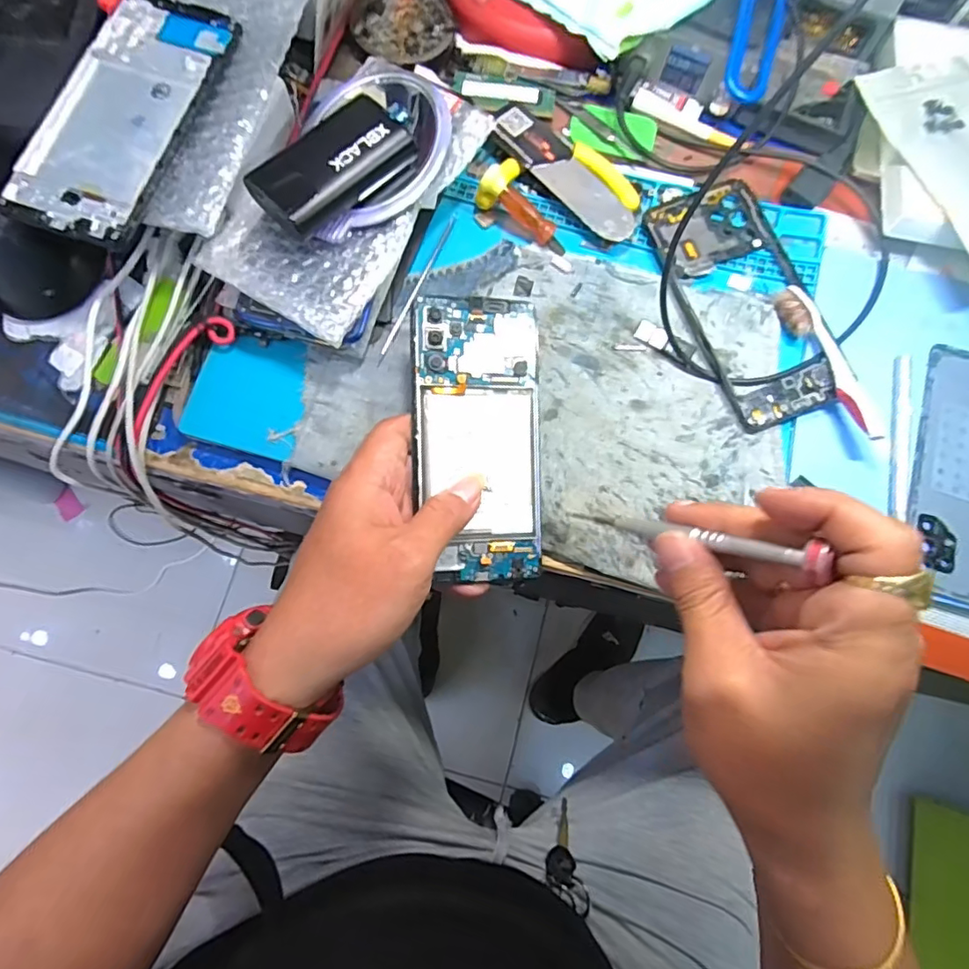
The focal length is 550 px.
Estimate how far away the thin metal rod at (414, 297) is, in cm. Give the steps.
Edge pixels: (455, 216), (378, 360)
Real size parallel to the image plane ~ 10.1 cm
Apparent size = sqrt((455 - 378)**2 + (360 - 216)**2) = 163 px
Depth = focal length * real size / apparent size = 550 * 10.1 / 163 = 34.1 cm
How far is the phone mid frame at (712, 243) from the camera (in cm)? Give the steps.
Edge pixels: (689, 193), (770, 429)
Real size parallel to the image plane ~ 15.5 cm
Apparent size = sqrt((770 - 689)**2 + (429 - 193)**2) = 250 px
Depth = focal length * real size / apparent size = 550 * 15.5 / 250 = 34.1 cm
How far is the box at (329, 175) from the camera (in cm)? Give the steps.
Edge pixels: (267, 214), (398, 121)
Real size parallel to the image plane ~ 8.8 cm
Apparent size = sqrt((398 - 267)**2 + (214 - 121)**2) = 161 px
Depth = focal length * real size / apparent size = 550 * 8.8 / 161 = 30.1 cm
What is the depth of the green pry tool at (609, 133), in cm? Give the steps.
Edge pixels: (568, 123), (655, 143)
Real size parallel to the image plane ~ 5.9 cm
Apparent size = sqrt((655 - 568)**2 + (143 - 123)**2) = 89 px
Depth = focal length * real size / apparent size = 550 * 5.9 / 89 = 36.5 cm
